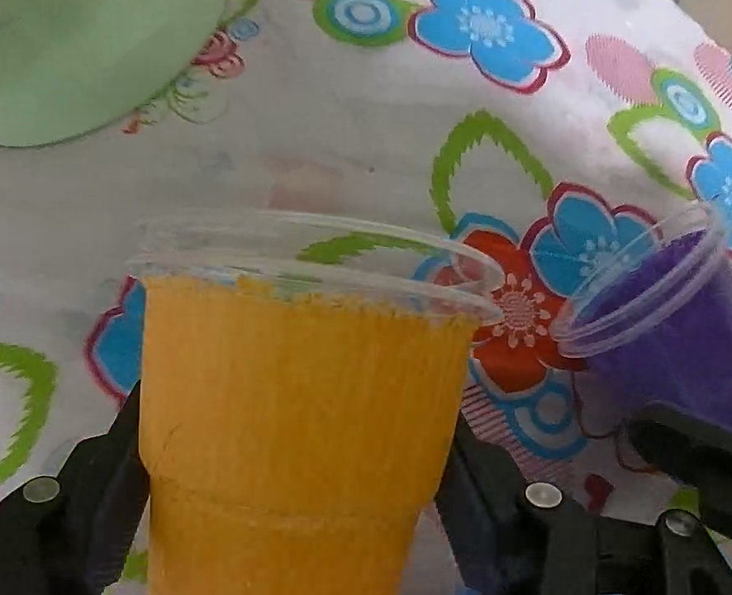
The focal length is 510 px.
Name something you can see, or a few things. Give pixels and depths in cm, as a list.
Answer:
- orange cup [295, 467]: 7.3 cm

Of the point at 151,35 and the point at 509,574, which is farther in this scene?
the point at 151,35

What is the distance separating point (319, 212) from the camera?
20.2cm

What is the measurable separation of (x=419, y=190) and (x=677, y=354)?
0.12 metres

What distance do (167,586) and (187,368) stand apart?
0.04 meters

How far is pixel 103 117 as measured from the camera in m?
0.21

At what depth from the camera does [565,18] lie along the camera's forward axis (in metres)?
0.26

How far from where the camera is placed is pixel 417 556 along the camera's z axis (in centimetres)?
16.4

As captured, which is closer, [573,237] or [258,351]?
[258,351]

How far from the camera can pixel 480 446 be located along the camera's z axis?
9.9 cm

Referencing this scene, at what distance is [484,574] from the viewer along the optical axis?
7.6cm

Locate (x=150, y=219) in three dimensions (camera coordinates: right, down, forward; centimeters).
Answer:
(-8.9, -3.2, 19.6)

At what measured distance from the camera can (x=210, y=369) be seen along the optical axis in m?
0.07

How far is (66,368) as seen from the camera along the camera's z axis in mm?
174

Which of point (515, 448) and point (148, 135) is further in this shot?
point (148, 135)

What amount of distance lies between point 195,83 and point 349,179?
0.09 metres

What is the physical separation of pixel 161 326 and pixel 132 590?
13.6 cm

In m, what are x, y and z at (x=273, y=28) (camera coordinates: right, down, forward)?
(-0.045, -0.140, 0.236)
